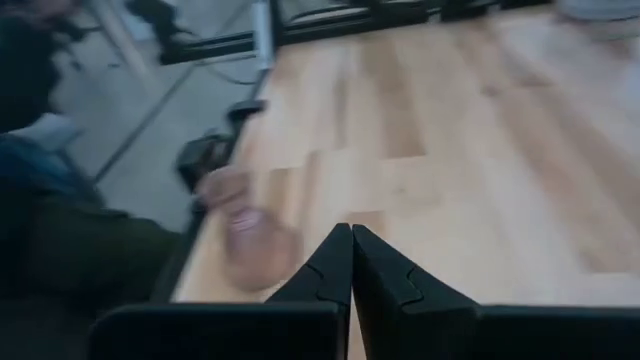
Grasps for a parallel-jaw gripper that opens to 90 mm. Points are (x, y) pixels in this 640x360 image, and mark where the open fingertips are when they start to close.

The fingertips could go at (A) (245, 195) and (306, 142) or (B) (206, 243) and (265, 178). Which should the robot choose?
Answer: B

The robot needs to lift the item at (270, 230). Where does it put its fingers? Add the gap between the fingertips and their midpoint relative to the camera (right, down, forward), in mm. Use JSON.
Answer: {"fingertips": [[191, 237], [276, 180]], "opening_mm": 76, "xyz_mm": [-64, 20, 246]}

